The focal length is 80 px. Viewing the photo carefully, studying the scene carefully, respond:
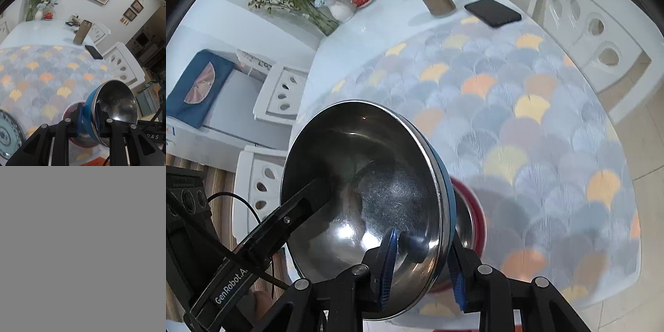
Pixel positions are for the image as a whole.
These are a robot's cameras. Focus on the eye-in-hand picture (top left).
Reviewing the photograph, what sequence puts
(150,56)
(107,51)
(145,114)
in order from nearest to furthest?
(107,51), (145,114), (150,56)

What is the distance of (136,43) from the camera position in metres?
3.09

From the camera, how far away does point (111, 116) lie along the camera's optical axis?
0.528 feet

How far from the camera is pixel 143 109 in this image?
150.0 centimetres

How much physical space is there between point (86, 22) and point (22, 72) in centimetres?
43.8

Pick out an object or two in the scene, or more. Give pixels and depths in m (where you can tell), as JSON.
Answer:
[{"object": "blue-patterned plate", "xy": [1, 134]}, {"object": "blue bowl", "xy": [88, 112], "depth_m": 0.100}, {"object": "fan-patterned mat", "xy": [45, 71], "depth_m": 0.297}, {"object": "phone", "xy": [93, 53], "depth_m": 0.488}, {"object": "red bowl", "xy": [69, 109], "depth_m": 0.185}, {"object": "tumbler", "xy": [82, 33], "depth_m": 0.430}]

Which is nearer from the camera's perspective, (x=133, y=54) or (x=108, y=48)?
(x=108, y=48)

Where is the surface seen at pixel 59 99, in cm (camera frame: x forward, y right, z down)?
(26.6, -8.3, 5.6)

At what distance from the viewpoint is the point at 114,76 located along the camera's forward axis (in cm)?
52.8

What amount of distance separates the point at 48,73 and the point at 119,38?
4.904ft

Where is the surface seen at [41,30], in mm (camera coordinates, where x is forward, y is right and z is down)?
(459, -337, -414)

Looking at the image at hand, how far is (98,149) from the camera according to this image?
0.704 feet

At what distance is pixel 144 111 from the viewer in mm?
1467

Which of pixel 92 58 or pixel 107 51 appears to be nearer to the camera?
pixel 92 58

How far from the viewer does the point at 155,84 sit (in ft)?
3.87

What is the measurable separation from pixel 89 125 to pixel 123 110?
0.10 m

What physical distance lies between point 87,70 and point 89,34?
2.066 ft

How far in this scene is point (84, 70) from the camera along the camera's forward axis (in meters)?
0.39
